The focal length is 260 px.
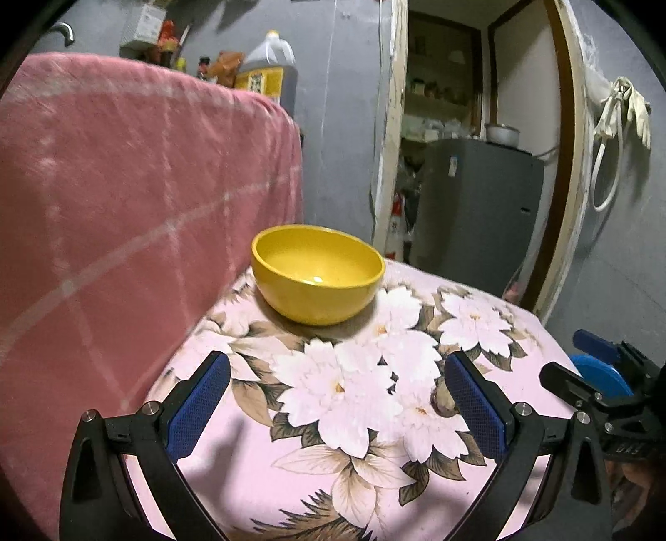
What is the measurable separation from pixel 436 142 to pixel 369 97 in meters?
0.803

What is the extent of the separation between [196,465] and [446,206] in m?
1.218

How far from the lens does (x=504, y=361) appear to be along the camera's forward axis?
0.742ft

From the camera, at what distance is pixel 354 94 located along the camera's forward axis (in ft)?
1.711

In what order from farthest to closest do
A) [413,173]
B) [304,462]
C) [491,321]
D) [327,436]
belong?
[413,173]
[491,321]
[327,436]
[304,462]

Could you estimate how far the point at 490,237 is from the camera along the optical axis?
100.9cm

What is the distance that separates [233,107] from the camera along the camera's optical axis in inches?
8.36

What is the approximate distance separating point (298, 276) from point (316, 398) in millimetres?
167

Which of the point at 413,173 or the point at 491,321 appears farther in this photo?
the point at 413,173

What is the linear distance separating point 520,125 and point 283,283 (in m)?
1.664

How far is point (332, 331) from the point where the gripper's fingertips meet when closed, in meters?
0.123

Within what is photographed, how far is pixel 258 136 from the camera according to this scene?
0.944 ft

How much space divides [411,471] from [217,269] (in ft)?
0.847

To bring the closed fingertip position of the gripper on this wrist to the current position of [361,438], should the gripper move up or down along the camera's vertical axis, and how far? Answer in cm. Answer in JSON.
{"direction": "down", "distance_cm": 7.3}

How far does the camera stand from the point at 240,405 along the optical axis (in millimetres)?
151

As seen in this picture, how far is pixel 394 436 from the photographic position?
0.507ft

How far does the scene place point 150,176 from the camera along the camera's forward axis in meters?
0.131

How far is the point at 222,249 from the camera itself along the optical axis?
0.264 meters

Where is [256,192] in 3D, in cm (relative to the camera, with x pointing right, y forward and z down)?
(-10.5, 31.9, -11.9)

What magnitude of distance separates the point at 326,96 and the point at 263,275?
558 millimetres

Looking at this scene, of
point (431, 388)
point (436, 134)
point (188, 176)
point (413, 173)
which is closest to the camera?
point (188, 176)

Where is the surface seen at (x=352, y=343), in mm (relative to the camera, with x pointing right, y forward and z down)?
(18, 243, 61)

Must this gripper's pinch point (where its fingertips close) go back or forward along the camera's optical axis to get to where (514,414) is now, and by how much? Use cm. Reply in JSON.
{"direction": "back", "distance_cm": 7.2}

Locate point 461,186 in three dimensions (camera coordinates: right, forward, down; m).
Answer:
(0.531, 0.919, -0.392)

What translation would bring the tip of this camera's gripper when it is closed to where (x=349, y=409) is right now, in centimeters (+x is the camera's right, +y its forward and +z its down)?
(1.2, 4.3, 6.1)

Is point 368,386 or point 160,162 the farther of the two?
point 368,386

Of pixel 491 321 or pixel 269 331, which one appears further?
pixel 491 321
